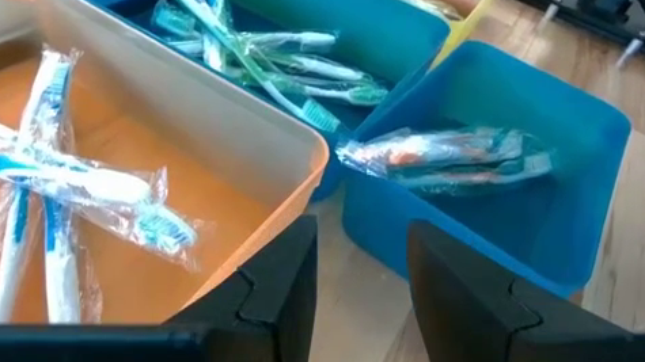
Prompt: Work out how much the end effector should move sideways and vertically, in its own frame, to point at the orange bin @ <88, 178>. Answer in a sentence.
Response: It's 0.124 m to the left and 0.023 m down in the gripper's frame.

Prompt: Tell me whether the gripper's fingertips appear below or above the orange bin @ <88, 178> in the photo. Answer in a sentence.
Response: The gripper's fingertips appear below the orange bin @ <88, 178> in the photo.

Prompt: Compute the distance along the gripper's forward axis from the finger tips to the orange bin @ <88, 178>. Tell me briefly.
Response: 0.102 m in the pointing direction.

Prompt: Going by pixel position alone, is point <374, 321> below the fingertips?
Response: Yes.

